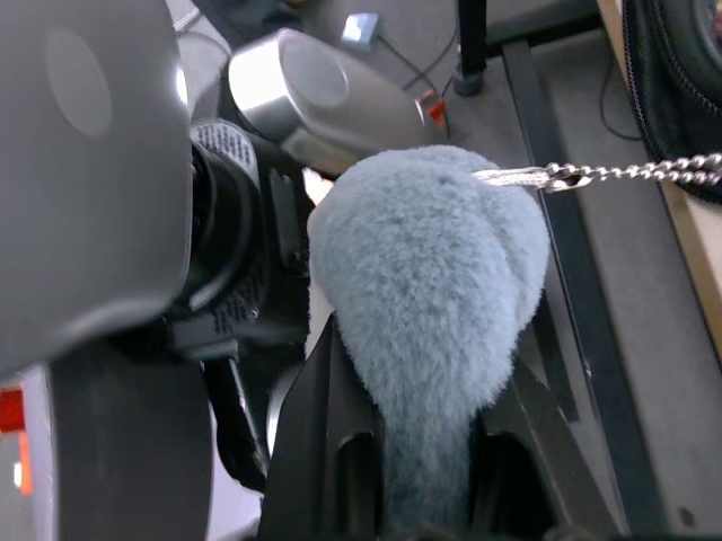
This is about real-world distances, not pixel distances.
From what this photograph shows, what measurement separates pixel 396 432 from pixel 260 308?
0.105 metres

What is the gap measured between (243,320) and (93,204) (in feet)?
0.212

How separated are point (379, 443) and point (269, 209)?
0.412 feet

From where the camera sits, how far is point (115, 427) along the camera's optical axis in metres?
0.149

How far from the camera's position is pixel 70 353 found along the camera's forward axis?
5.58 inches

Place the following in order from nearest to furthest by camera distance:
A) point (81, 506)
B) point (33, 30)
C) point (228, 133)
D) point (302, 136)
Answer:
point (33, 30) < point (81, 506) < point (228, 133) < point (302, 136)

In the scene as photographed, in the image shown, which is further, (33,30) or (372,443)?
(33,30)

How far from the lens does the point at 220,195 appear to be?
0.503 feet

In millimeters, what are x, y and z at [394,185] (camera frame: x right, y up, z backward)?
(6, 14, -72)

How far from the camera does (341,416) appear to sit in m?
0.062

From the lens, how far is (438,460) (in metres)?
0.064

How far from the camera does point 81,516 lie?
139mm

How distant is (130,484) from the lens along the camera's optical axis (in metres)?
0.152

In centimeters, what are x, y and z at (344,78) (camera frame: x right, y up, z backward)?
(-0.7, 12.7, -29.4)

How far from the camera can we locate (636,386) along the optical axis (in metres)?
0.795

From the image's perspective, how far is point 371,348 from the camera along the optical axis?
66 millimetres

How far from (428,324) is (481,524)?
30mm

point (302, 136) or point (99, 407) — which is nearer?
point (99, 407)

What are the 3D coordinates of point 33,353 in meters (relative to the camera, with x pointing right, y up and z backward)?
(-0.081, -0.021, -0.111)

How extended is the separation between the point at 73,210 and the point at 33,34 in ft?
0.138

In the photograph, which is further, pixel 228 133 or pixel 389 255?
pixel 228 133

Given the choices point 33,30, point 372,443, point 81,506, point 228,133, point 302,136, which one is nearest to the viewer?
point 372,443
